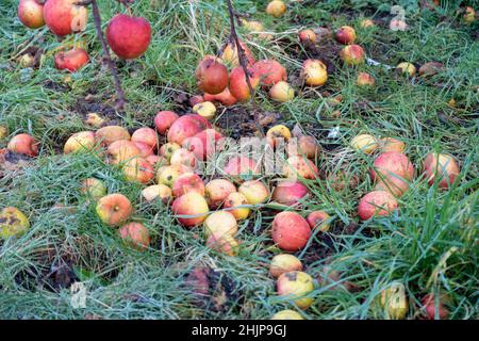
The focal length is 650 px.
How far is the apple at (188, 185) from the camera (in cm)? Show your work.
Opposite edges: (172, 186), (204, 186)
Actual size ≈ 14.7 cm
Size in the image = 204 - 172 = 32 px
Distance = focal length × actual size / size in the image = 650 × 14.7 / 32 = 298.6 cm
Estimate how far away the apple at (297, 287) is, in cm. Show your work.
Opposite edges: (276, 288), (314, 288)
Actual size ≈ 13.9 cm
Size in the image = 314 - 276 = 38 px
Distance = focal length × actual size / size in the image = 650 × 13.9 / 38 = 237.8 cm
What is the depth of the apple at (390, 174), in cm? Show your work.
Opposite edges: (396, 151), (396, 196)
Actual size ≈ 20.7 cm
Size in the image = 196 - 151 = 45 px
Distance = focal length × actual size / size in the image = 650 × 20.7 / 45 = 299.0 cm
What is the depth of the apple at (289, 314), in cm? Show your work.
Opposite edges: (271, 317), (304, 317)
Actual size ≈ 11.4 cm
Size in the image = 304 - 271 = 33 px
Distance = focal length × actual size / size in the image = 650 × 11.4 / 33 = 224.5 cm
